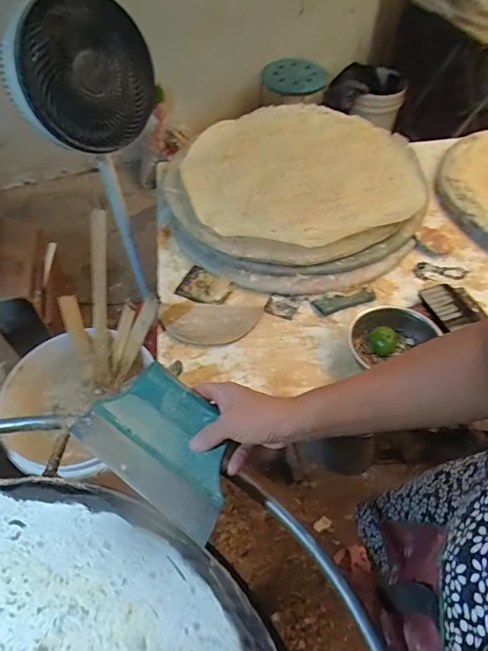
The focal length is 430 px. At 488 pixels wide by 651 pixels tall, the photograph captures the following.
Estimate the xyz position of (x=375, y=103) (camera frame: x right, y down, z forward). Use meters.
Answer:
(0.652, -1.101, 2.148)

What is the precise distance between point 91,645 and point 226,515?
2.221ft

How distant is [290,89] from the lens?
2071mm

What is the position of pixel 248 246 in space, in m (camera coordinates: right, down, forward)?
(0.009, -0.168, 0.923)

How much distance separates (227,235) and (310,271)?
19.8cm

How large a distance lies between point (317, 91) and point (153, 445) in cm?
195.4

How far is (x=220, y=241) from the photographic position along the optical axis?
3.097 ft

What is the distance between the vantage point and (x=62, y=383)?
874 mm

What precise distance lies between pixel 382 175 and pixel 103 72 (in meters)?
0.671

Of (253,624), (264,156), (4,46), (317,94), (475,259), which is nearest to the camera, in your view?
(253,624)

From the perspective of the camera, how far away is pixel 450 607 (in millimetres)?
272

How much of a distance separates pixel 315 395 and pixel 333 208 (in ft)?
2.288

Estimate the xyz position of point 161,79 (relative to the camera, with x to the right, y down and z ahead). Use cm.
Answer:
(-39.5, -118.3, 208.2)

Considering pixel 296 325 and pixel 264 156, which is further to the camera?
pixel 264 156

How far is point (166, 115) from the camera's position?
7.145 feet

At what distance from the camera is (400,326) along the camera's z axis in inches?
32.61

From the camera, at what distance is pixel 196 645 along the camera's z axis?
418 millimetres

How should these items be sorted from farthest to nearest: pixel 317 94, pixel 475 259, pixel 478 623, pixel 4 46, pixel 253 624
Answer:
pixel 317 94 → pixel 475 259 → pixel 4 46 → pixel 253 624 → pixel 478 623

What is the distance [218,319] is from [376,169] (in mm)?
585

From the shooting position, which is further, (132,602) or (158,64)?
(158,64)

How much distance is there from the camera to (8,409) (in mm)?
798

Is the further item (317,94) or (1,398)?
(317,94)

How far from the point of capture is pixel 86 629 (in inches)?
16.77
